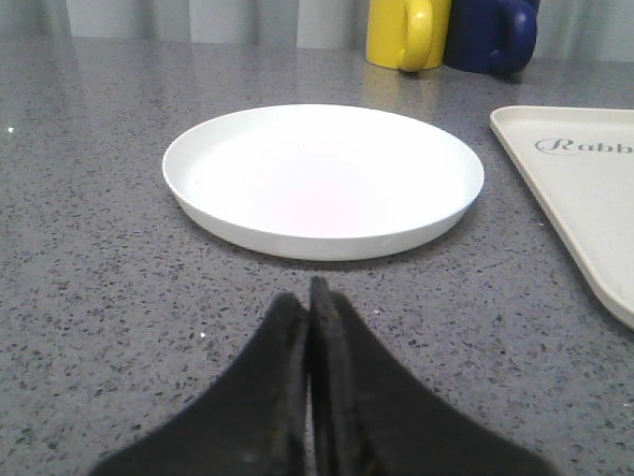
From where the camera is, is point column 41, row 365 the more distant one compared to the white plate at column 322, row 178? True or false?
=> False
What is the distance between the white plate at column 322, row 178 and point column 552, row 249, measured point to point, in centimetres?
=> Approximately 13.6 centimetres.
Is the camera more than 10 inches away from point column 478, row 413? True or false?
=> False
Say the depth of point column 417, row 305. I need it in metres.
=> Depth: 0.226 metres.
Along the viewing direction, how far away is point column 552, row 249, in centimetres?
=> Depth: 26.7 centimetres.
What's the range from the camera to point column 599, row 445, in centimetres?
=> It's roughly 17.2 centimetres from the lens.
